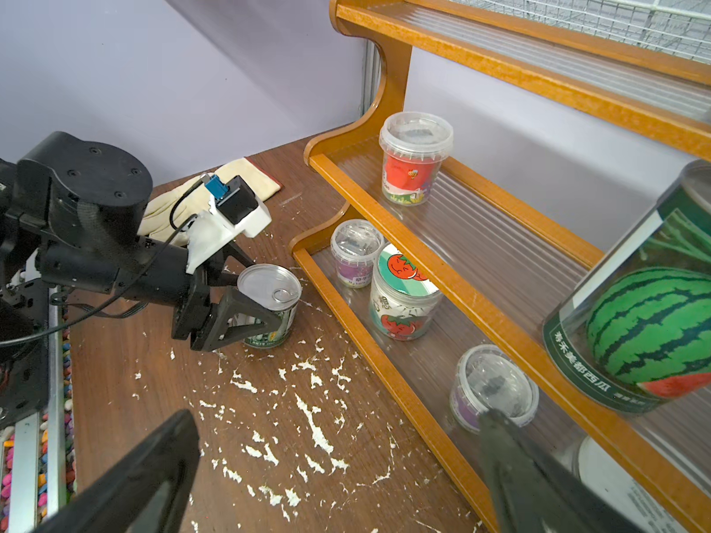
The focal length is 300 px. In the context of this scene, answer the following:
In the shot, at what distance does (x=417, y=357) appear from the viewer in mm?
378

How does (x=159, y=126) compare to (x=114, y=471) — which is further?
(x=159, y=126)

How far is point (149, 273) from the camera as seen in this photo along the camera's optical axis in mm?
258

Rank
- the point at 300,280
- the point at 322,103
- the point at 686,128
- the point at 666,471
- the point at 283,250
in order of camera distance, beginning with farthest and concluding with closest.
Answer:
the point at 322,103 → the point at 283,250 → the point at 300,280 → the point at 666,471 → the point at 686,128

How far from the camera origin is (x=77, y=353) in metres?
0.354

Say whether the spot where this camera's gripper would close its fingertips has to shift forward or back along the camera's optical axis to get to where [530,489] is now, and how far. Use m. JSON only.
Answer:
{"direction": "back", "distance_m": 0.020}

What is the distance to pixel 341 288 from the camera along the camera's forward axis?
0.430m

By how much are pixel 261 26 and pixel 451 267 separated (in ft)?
1.925

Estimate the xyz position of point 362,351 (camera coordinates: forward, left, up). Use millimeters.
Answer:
(362, -7, -94)

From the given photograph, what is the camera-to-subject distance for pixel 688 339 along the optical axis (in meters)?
0.152

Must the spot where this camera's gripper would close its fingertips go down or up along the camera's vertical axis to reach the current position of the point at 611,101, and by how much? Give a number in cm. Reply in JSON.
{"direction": "up", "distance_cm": 12.4}

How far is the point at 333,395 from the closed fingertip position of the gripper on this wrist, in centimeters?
26.7

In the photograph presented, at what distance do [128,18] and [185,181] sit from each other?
0.249m

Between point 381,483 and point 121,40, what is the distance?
0.697 meters

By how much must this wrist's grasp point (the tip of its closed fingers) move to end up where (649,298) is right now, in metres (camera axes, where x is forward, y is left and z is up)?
(0.061, -0.149, 0.034)

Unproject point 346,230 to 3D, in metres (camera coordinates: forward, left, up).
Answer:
(0.402, 0.013, 0.046)

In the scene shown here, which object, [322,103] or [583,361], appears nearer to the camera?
[583,361]

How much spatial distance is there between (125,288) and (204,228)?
80mm

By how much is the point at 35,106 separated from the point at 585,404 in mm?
768

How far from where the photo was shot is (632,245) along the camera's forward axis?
6.52 inches

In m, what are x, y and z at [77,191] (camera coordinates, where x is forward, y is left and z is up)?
(0.189, 0.190, 0.048)

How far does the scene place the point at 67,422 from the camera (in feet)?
1.036

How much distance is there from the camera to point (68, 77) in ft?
1.445

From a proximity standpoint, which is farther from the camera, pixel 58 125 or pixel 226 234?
pixel 58 125

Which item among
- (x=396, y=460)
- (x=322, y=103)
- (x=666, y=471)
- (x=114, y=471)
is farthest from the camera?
(x=322, y=103)

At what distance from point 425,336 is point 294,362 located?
0.170 meters

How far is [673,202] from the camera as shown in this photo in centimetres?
14.8
